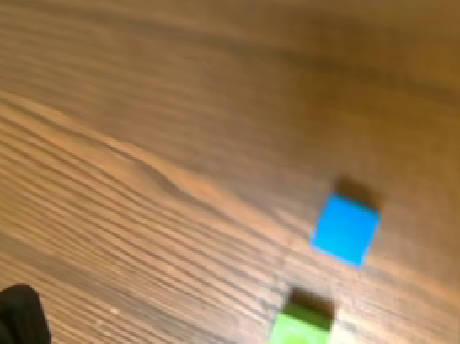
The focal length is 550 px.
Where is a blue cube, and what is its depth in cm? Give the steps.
Location: (346, 228)
Edges: (334, 256), (357, 200)
Size in pixels = √((357 − 334)² + (256 − 200)²) = 61 px
Actual size ≈ 2.9 cm
Depth = focal length × actual size ÷ size in pixels = 550 × 2.9 ÷ 61 = 26.1 cm
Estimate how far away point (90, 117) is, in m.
0.308
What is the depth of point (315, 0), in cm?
29.8
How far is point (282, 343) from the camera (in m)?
0.265
